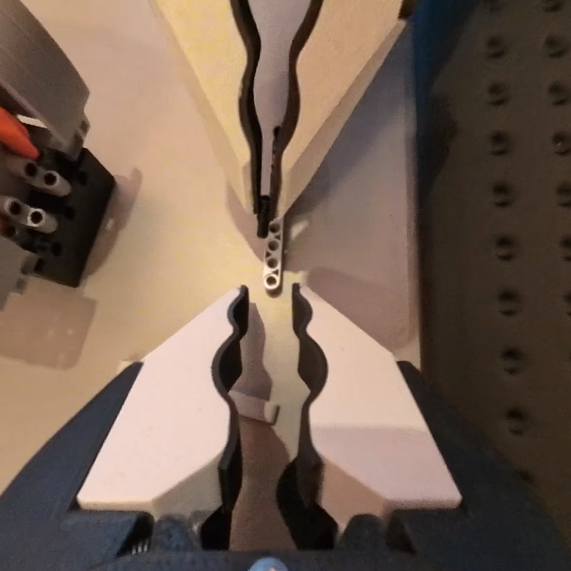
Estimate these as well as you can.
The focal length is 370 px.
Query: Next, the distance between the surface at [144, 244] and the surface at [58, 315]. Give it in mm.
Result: 51 mm.
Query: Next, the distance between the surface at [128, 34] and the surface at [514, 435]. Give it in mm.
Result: 255 mm.
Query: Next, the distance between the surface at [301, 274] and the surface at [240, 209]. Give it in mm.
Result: 43 mm.
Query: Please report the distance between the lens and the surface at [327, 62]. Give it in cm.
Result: 10.0 cm.
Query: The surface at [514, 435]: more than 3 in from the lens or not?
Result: Yes.
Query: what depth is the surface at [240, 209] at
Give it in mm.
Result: 176 mm.
